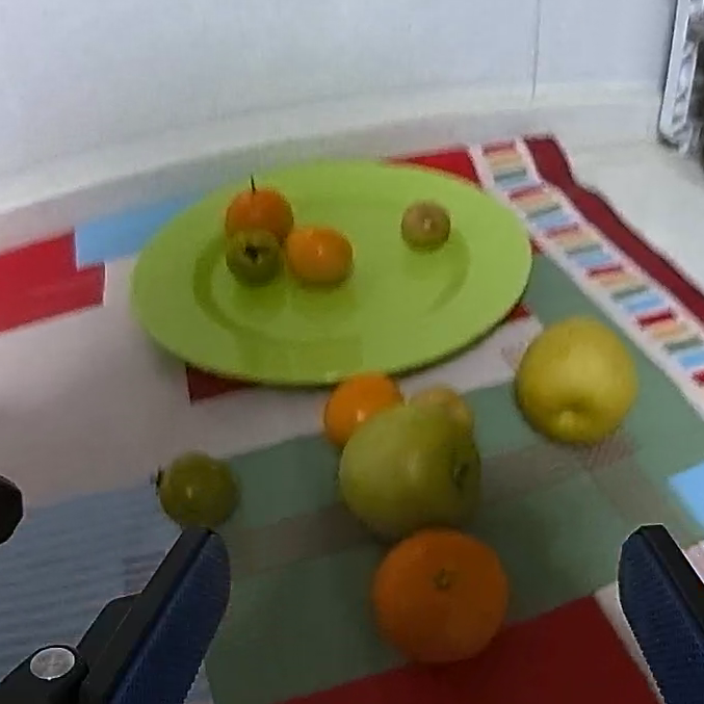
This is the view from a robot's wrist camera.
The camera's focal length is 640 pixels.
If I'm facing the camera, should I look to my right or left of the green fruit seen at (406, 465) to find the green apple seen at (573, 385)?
Left
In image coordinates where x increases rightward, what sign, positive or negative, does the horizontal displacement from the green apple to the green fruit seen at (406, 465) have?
Negative
